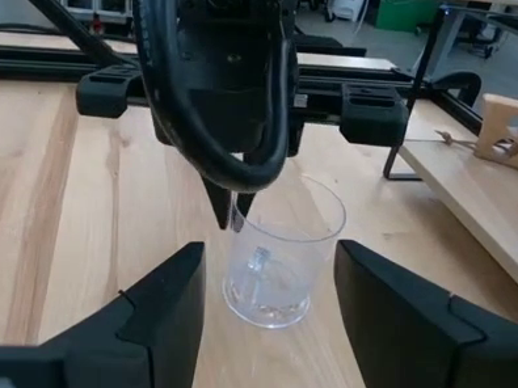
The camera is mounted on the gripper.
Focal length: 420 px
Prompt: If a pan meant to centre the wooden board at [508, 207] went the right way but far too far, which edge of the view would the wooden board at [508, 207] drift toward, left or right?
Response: left

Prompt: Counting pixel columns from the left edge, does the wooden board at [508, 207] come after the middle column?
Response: yes

